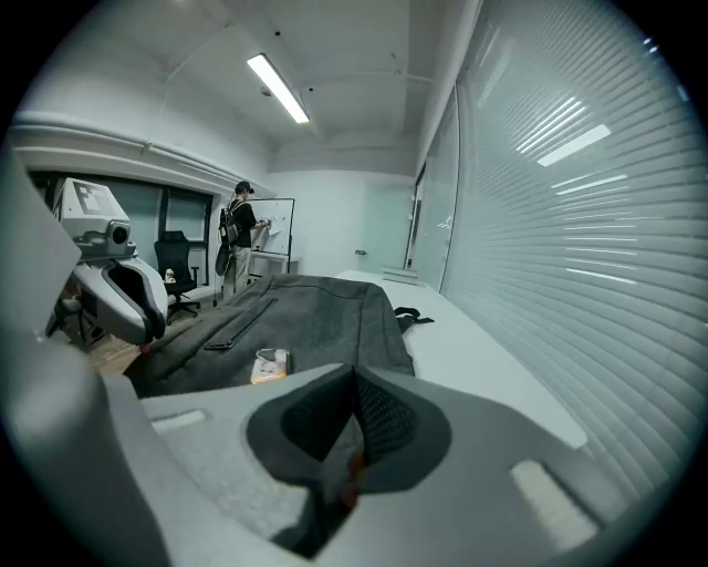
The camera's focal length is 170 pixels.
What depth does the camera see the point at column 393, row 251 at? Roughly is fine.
Roughly 2.9 m.
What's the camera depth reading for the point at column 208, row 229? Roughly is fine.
Roughly 2.5 m.
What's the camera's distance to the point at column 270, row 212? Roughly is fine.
Roughly 2.5 m.
